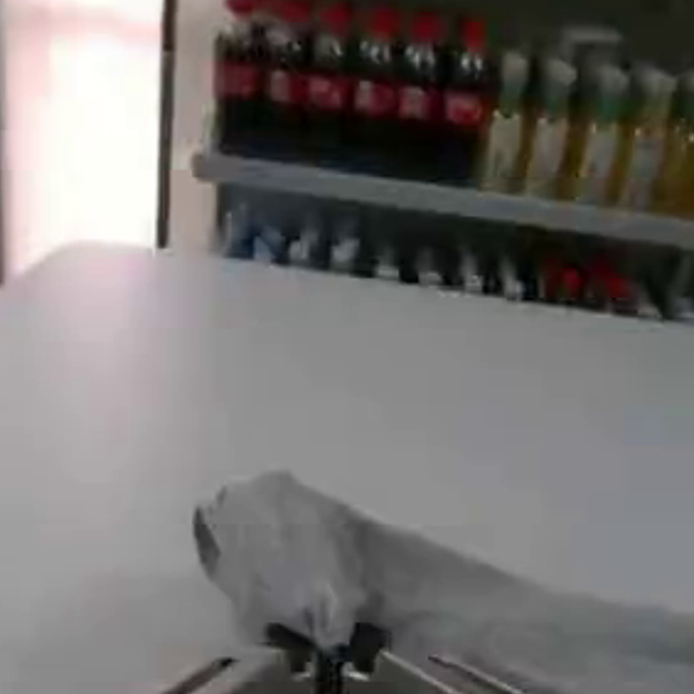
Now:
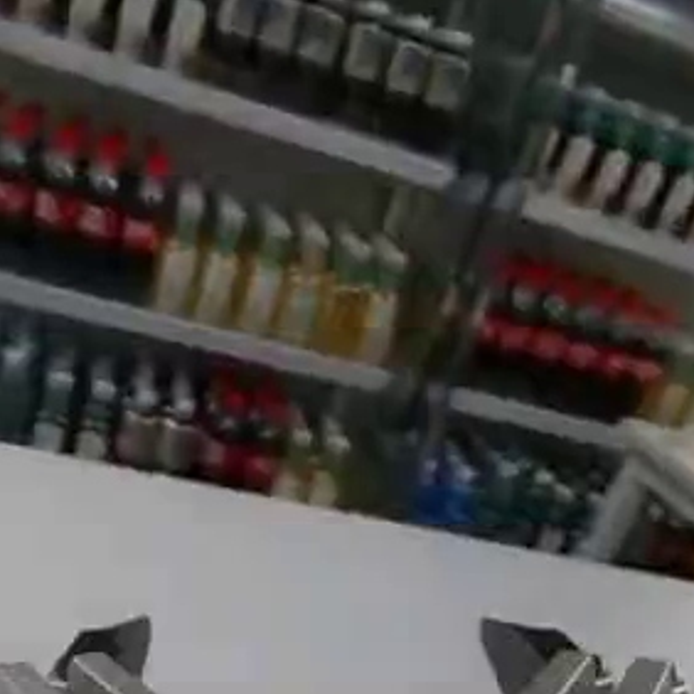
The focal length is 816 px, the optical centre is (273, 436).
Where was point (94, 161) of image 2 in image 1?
[409, 44]
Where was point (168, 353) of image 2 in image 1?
[489, 241]
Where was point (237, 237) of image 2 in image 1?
[567, 97]
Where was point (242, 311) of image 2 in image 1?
[576, 178]
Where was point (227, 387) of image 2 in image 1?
[556, 267]
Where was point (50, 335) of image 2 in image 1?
[370, 235]
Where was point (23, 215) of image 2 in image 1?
[344, 108]
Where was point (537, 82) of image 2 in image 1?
out of view
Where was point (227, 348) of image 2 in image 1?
[560, 221]
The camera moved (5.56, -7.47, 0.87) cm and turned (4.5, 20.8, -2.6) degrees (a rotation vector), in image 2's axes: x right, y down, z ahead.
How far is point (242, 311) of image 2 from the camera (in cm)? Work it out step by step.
Same point in image 1: (576, 178)
Lens distortion: small
Without the rotation = (576, 178) rotated by (-4.5, -20.8, 2.6) degrees = (273, 268)
Parallax in y = 268 − 311 = -43 px
Pixels from centre = 268 − 436 = -168 px
Depth = (focal length × move down − pixels from centre × move ahead) ÷ parallax = (816 × (-7.47) − (-168) × 0.87) ÷ (-43) = (-6095.52 − (-146.16)) ÷ (-43) = -5949.36 ÷ (-43) = 138.4 cm
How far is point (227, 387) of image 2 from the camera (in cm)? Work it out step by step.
Same point in image 1: (556, 267)
Lens distortion: small
Without the rotation = (556, 267) rotated by (-4.5, -20.8, 2.6) degrees = (253, 347)
Parallax in y = 347 − 387 = -40 px
Pixels from centre = 347 − 436 = -89 px
Depth = (focal length × move down − pixels from centre × move ahead) ÷ parallax = (816 × (-7.47) − (-89) × 0.87) ÷ (-40) = (-6095.52 − (-77.43)) ÷ (-40) = -6018.09 ÷ (-40) = 150.5 cm
